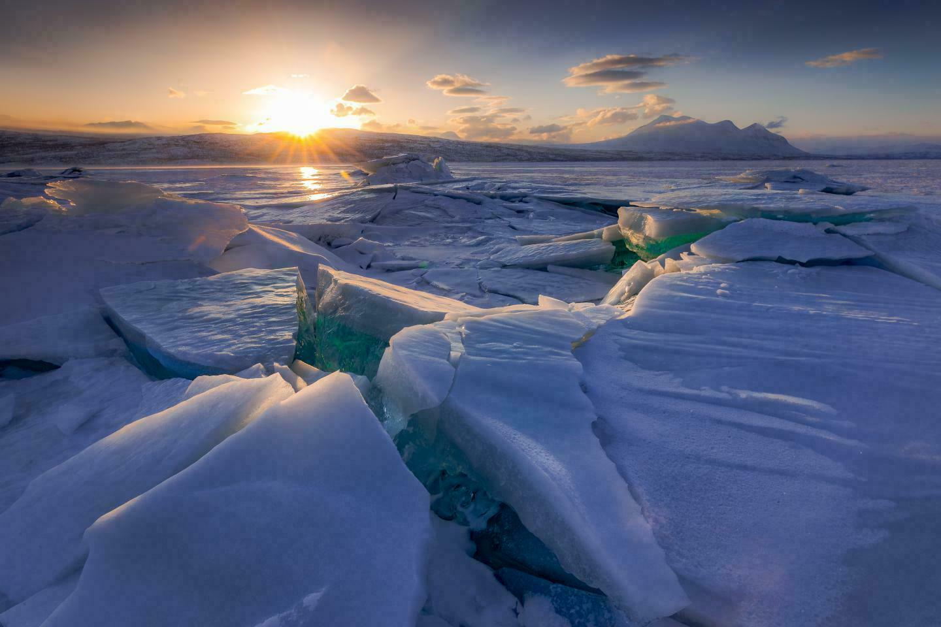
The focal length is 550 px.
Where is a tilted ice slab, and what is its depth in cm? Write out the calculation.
Position in the image: (779, 204)
Endpoints: (636, 202), (913, 208)
Size in the image = √((913 − 636)² + (208 − 202)²) = 277 px
Physical size ≈ 240.6 cm
Distance = focal length × physical size / size in the image = 550 × 240.6 / 277 = 477.7 cm
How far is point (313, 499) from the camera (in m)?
1.77
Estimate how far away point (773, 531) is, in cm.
185.3
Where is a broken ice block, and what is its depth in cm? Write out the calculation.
Position in the image: (214, 321)
Endpoints: (115, 324), (312, 319)
Size in the image = √((312 − 115)² + (324 − 319)²) = 197 px
Physical size ≈ 117.8 cm
Distance = focal length × physical size / size in the image = 550 × 117.8 / 197 = 328.9 cm
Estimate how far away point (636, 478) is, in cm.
201.1
